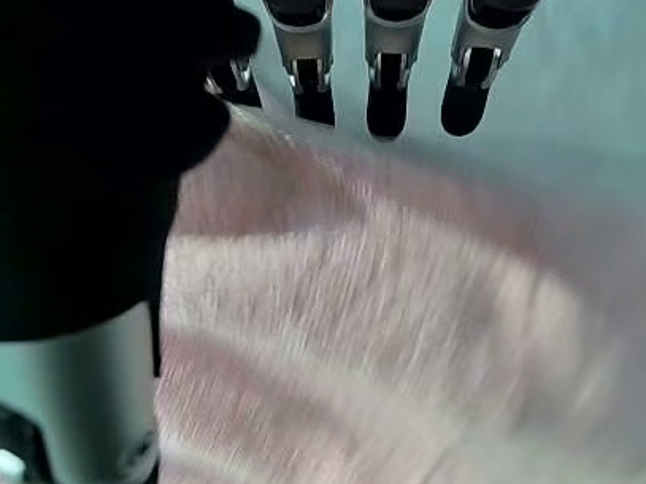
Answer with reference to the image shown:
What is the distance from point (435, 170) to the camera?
0.21 meters

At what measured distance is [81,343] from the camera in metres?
0.06

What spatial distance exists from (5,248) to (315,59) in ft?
0.37

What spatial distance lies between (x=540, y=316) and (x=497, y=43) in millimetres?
109

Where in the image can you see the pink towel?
[419, 362]

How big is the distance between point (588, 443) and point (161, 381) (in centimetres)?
17.4

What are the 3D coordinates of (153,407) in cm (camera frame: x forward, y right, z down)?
(8.1, -2.7, 2.6)

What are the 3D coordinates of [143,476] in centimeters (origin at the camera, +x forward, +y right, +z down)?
(8.2, -2.9, 3.8)

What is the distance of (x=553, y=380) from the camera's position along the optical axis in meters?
0.20

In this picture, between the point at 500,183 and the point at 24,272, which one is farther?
the point at 500,183

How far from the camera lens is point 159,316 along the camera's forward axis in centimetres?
7.7

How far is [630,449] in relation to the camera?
0.677 feet

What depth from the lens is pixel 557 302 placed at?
190 mm

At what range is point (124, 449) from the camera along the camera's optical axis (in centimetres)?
7.5

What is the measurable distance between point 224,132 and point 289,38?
0.08m

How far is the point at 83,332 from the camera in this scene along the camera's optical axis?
0.06 m

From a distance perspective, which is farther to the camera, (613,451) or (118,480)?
(613,451)
